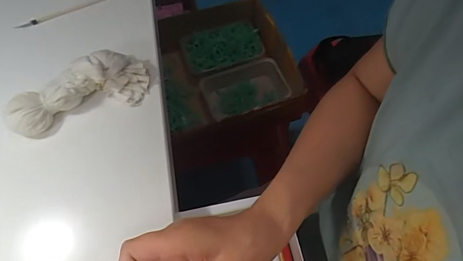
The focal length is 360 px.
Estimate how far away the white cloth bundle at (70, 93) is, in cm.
40.7
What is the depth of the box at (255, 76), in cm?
73.0
